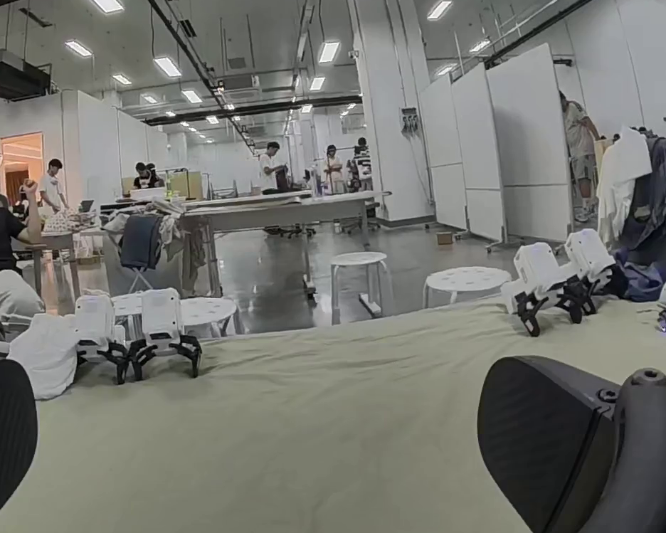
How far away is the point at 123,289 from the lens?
2.44 m

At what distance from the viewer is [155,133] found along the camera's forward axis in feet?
22.25

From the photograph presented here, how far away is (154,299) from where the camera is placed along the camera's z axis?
0.86m

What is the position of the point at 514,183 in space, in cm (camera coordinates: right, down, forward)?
(184.5, -72.6, 378.6)

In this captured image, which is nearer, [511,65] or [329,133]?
[511,65]

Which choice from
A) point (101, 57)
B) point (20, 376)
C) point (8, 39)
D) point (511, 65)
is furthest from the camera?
point (101, 57)

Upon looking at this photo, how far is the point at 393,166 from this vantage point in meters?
6.06

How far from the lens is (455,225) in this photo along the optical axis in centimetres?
500.0

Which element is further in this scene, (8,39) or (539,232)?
(8,39)

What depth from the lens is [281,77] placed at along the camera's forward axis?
7.11 meters

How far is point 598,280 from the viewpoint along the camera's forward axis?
897 mm

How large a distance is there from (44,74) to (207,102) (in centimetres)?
323.8

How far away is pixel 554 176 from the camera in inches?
127.81

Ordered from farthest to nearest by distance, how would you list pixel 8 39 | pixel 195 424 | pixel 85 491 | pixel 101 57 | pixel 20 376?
pixel 101 57 > pixel 8 39 > pixel 195 424 > pixel 85 491 > pixel 20 376

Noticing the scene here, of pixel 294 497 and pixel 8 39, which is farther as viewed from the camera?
pixel 8 39

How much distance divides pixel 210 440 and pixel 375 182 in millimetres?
5970

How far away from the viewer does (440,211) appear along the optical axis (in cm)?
552.4

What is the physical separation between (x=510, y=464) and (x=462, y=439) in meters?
0.52

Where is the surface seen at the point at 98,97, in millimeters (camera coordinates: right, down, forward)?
(-4487, -3109, 6304)

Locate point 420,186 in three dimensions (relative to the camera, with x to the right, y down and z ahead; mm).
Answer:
(1373, -1184, 6084)

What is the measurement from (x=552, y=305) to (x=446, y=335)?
0.855 feet

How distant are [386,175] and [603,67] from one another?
199.30 inches

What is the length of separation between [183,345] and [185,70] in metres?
7.58
